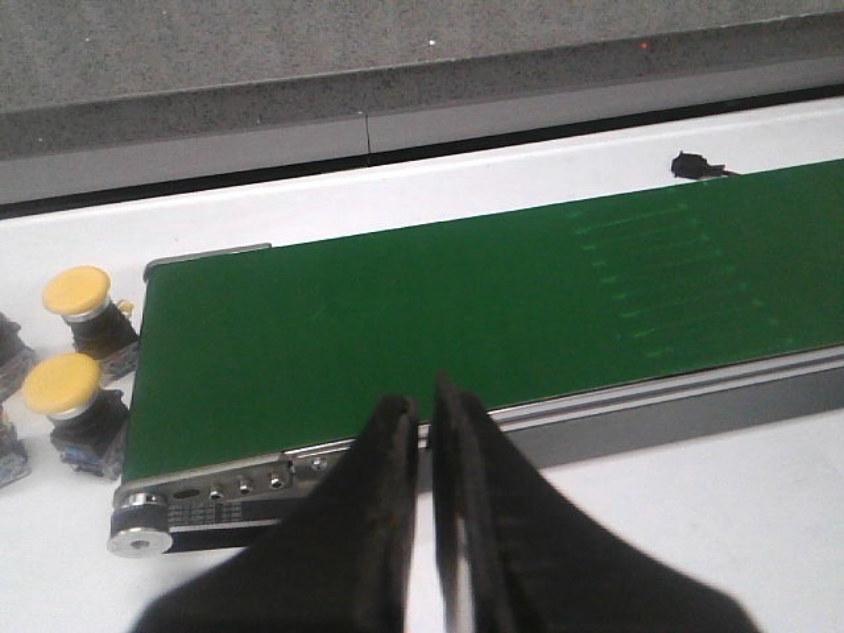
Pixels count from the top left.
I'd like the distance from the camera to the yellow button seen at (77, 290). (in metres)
The distance from the camera to the yellow button seen at (77, 290) is 0.39 metres.
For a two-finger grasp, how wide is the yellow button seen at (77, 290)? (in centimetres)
The physical width of the yellow button seen at (77, 290) comes out to 4 centimetres.
